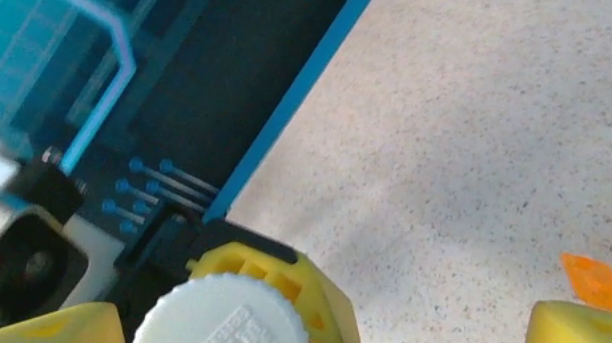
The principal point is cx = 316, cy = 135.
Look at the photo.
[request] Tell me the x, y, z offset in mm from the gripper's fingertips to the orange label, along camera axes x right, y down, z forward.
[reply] (153, 47, 195)
